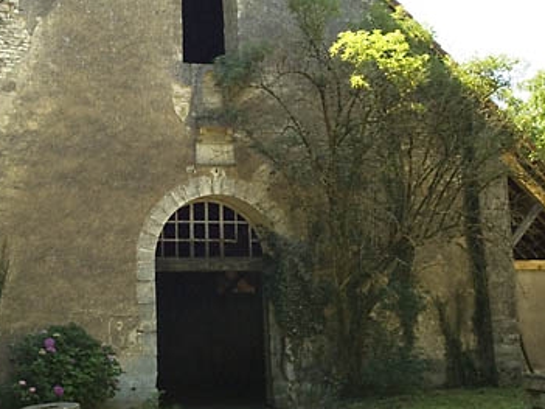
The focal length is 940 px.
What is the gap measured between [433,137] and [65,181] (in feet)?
17.3

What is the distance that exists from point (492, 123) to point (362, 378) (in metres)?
4.02

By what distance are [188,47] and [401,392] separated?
270 inches

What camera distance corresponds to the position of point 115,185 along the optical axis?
1290 cm

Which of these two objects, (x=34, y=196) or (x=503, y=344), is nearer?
(x=34, y=196)

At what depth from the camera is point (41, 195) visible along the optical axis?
40.9 feet

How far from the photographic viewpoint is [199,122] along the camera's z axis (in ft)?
44.4

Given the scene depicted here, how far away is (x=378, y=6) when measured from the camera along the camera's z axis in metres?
13.7

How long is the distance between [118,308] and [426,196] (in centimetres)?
481

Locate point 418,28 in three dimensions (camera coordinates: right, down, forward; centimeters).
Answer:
(208, -253, 1373)

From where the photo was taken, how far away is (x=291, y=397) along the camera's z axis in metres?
13.6

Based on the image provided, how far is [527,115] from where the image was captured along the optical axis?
1378cm

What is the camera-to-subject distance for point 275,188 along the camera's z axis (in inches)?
546

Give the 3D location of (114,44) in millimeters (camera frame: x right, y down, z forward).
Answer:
(-2264, -2295, 13206)

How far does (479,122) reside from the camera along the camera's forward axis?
13.5 metres

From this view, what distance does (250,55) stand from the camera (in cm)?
1348

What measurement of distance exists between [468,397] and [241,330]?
5539mm

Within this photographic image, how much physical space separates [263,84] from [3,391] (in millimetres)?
5675

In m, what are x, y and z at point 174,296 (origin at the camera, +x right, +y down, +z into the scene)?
(-1.85, 1.72, 17.62)
